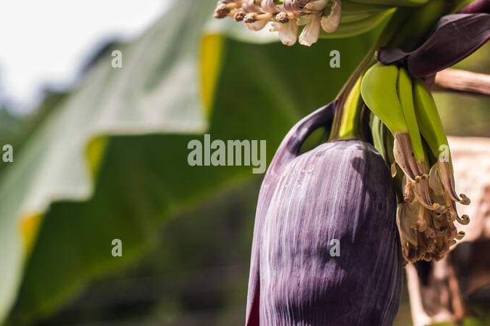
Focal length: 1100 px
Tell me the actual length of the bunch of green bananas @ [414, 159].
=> 4.0 inches
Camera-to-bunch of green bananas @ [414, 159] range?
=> 22.1 inches
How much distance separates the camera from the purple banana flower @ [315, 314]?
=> 20.7 inches
